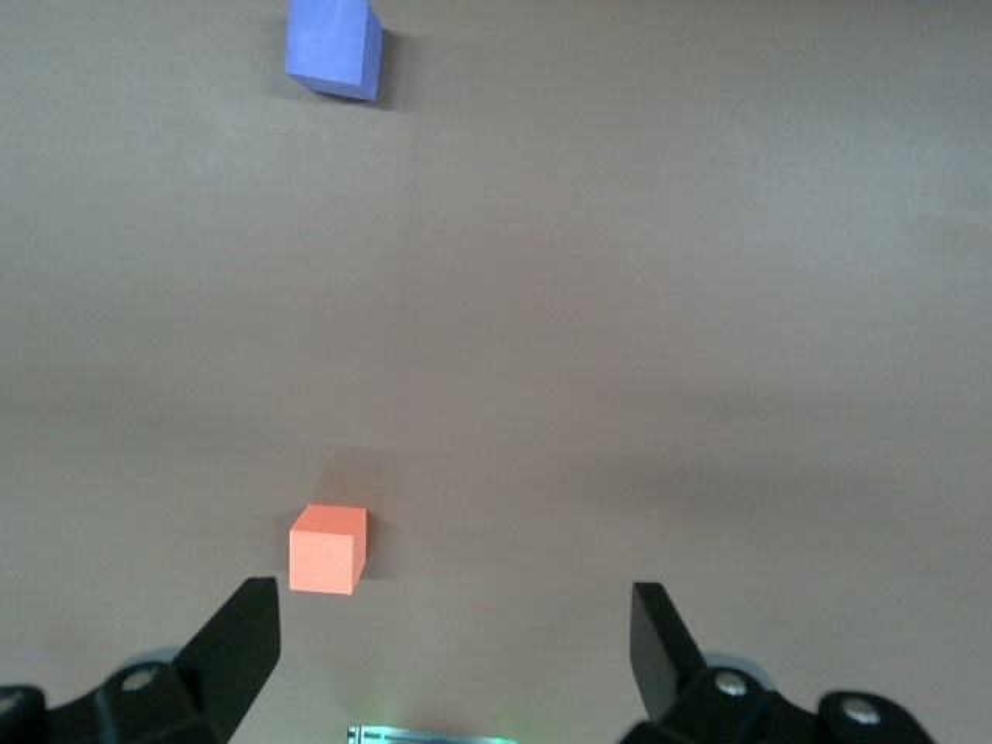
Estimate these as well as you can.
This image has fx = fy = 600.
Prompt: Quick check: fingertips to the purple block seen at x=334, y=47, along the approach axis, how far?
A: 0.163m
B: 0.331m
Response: B: 0.331m

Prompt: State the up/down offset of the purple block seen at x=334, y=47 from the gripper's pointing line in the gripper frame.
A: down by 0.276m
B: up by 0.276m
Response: B: up by 0.276m

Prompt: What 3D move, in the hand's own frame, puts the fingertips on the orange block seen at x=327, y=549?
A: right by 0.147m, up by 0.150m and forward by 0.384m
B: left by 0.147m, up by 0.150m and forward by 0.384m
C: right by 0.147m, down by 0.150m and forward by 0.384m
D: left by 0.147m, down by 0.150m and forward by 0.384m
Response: D: left by 0.147m, down by 0.150m and forward by 0.384m

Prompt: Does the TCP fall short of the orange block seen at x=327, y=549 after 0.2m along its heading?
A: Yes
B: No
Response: A: Yes

